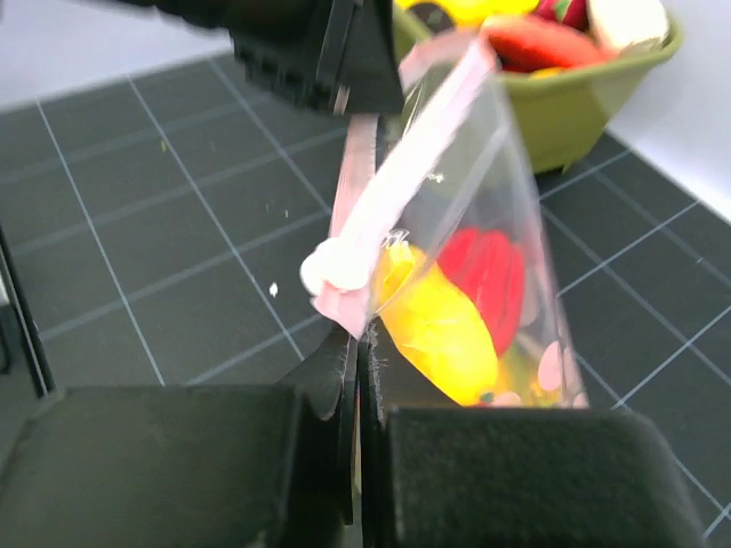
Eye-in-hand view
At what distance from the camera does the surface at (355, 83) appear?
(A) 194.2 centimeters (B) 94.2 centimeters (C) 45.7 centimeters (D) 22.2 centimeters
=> D
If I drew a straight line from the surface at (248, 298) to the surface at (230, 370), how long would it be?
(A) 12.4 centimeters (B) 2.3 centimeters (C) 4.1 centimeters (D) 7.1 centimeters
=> D
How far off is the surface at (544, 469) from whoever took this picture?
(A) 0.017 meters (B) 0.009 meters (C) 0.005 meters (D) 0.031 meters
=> D
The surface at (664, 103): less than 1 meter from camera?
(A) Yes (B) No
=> A
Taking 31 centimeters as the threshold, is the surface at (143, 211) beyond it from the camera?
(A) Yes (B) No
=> A
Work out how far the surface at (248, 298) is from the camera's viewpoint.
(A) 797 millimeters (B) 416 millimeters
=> B
